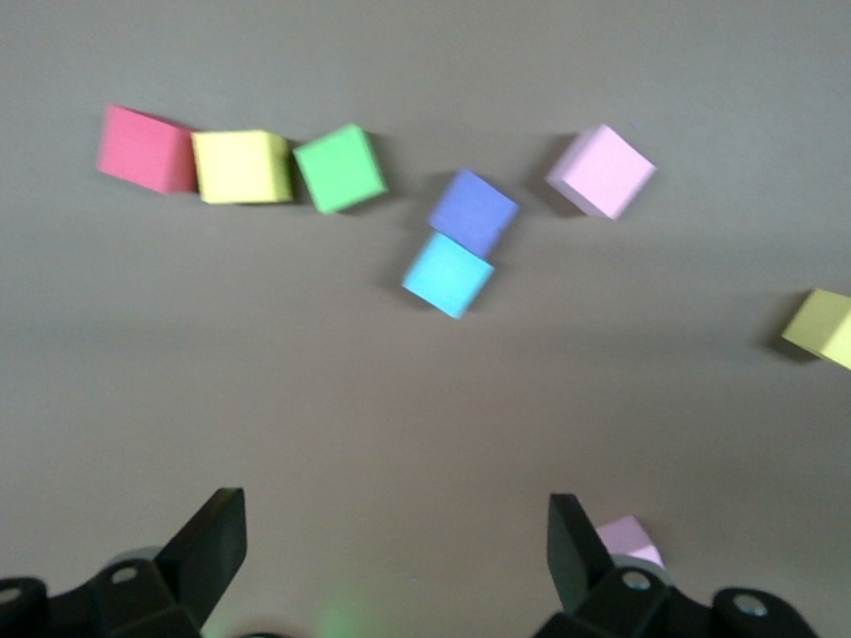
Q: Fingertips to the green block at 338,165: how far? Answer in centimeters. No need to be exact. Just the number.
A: 36
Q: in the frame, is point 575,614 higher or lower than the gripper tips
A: lower
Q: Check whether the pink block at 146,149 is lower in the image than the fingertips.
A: no
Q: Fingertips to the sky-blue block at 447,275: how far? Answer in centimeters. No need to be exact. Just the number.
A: 34
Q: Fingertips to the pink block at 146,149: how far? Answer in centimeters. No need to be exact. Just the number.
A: 43
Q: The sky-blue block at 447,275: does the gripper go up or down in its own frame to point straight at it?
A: up
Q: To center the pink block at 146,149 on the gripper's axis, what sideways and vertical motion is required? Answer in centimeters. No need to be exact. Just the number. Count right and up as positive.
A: -24, 19
